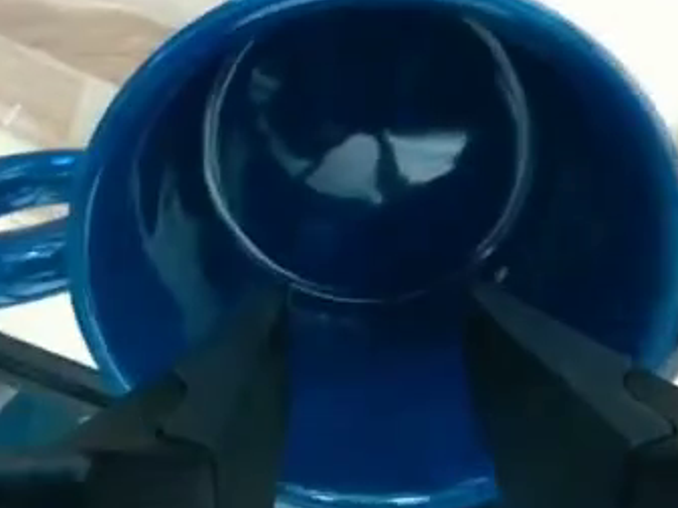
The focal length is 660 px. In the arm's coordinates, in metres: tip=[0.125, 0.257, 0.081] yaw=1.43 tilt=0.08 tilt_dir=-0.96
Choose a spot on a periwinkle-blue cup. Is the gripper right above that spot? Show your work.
Periwinkle-blue cup: pixel (380, 142)
Spot straight below the gripper: (387, 182)
Gap right in the image ≈ -0.002 m
Gap up in the image ≈ 0.010 m
Image right, in the arm's axes = (cos(yaw), sin(yaw)) = (cos(1.43), sin(1.43)) = (0.140, 0.990)
Image up, in the arm's axes = (-sin(yaw), cos(yaw)) = (-0.990, 0.140)
Move = gap right × image right + gap up × image up = -0.002 × (0.140, 0.990) + 0.010 × (-0.990, 0.140) = (-0.010, -0.001) m
New position = tip + move = (0.125, 0.257) + (-0.010, -0.001) = (0.115, 0.256) m
Distance to move = √((-0.010)² + (-0.001)²) = 0.010 m
Lined up (within 0.02 m)? 0.010 < 0.02, so yes
